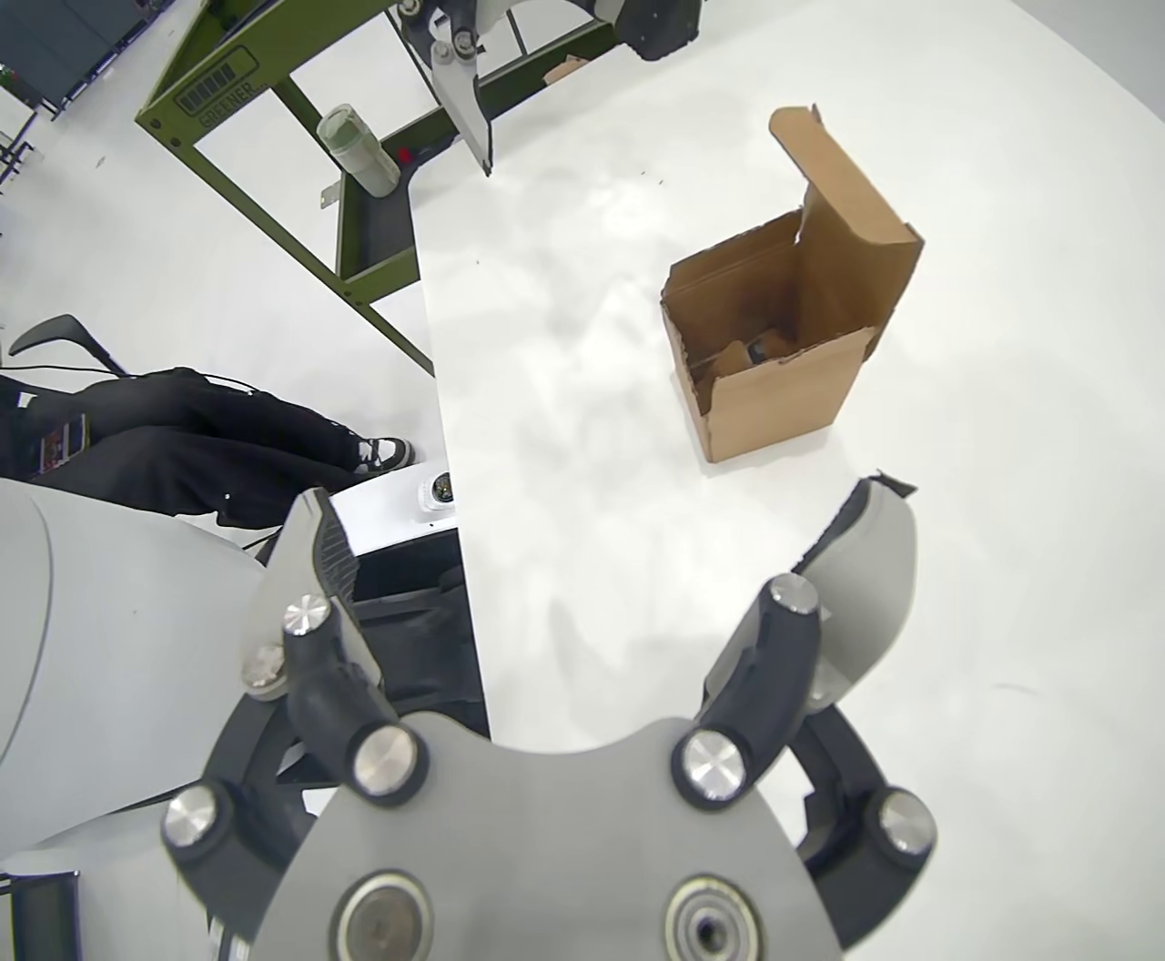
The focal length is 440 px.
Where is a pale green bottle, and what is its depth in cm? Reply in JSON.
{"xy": [357, 150], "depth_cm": 72.4}
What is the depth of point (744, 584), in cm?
27.3
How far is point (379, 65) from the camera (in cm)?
185.0
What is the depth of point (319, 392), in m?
1.35
